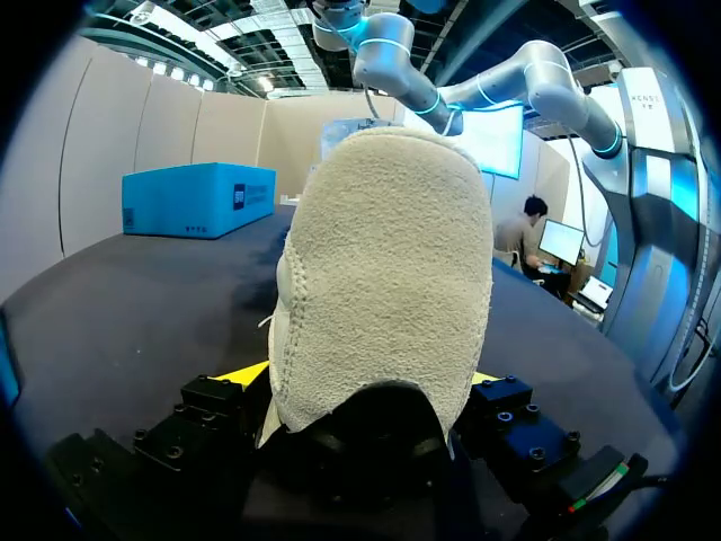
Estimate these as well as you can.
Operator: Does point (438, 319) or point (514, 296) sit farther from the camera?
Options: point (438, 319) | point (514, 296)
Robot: point (514, 296)
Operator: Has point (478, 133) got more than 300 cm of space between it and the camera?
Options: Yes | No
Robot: No
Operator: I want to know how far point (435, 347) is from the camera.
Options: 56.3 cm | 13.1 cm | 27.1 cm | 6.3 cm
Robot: 6.3 cm
